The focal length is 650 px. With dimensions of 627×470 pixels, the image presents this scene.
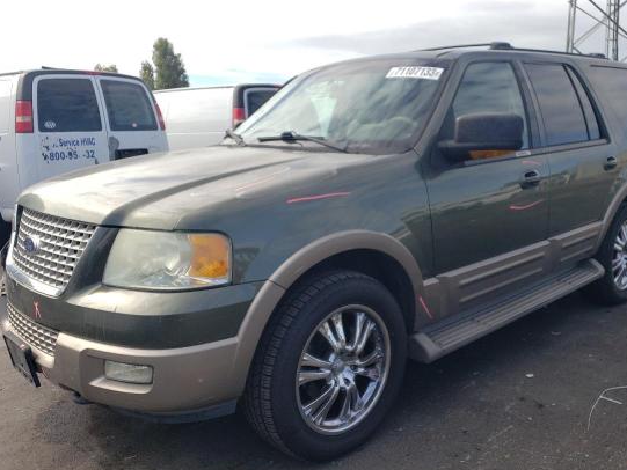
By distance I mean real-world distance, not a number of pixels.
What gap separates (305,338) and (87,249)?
958mm

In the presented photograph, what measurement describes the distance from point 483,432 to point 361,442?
2.01 feet

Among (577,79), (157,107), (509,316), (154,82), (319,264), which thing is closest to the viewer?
(319,264)

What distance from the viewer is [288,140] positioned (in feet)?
12.2

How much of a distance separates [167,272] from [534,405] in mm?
2064

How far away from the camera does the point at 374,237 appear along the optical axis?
9.76 feet

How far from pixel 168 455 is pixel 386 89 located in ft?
7.33

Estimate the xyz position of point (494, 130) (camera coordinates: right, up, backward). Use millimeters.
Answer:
(908, 527, -3257)

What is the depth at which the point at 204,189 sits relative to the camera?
111 inches

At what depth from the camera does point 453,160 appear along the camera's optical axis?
11.1ft

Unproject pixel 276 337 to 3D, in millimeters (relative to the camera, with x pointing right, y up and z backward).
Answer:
(-152, -420, -2672)

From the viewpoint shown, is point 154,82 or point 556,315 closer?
point 556,315

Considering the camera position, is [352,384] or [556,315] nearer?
[352,384]

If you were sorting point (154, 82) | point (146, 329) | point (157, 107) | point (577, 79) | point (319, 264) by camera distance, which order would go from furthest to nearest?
point (154, 82) > point (157, 107) > point (577, 79) > point (319, 264) > point (146, 329)

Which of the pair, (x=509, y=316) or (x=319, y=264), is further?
(x=509, y=316)

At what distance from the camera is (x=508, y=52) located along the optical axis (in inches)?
161

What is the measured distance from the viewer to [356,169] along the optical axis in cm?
306

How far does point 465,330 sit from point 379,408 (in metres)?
0.71

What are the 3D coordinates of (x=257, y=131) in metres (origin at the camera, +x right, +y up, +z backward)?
(-0.35, 0.65, -4.11)

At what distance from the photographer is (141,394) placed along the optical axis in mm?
2498

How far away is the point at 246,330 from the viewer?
2.55 m

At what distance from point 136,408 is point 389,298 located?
4.03ft

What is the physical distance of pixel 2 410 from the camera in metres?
3.56
